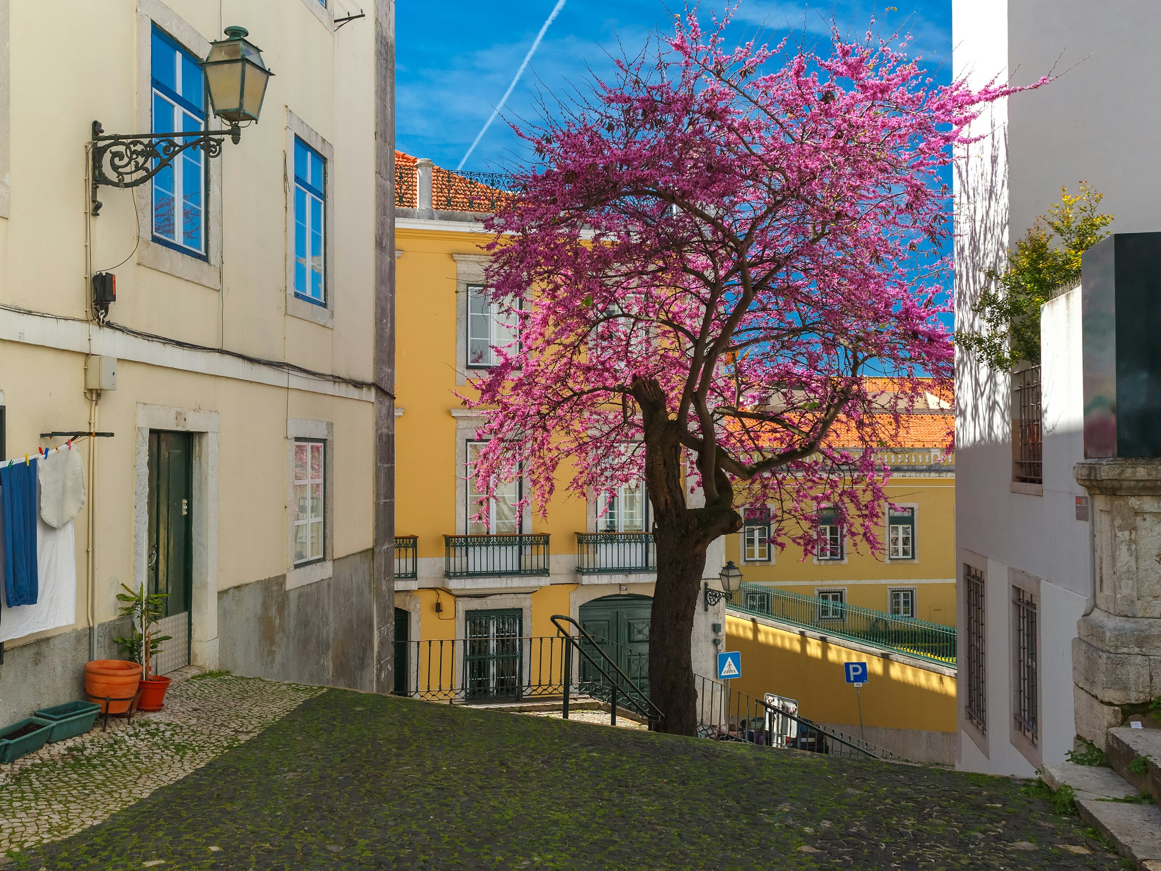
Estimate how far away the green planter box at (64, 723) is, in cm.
673.4
